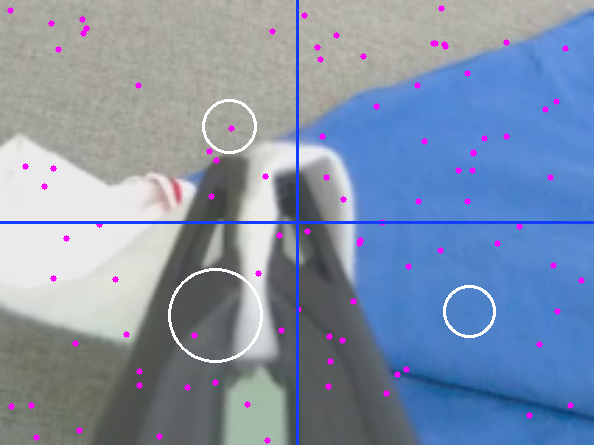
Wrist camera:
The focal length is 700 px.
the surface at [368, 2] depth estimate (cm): 33.1
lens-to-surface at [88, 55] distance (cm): 25.4
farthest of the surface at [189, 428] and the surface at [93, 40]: surface at [93, 40]
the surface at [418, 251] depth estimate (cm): 24.7
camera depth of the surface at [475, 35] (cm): 34.2
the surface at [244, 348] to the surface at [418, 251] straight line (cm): 17.7
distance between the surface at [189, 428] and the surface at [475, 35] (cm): 31.4
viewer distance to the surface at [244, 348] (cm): 7.6
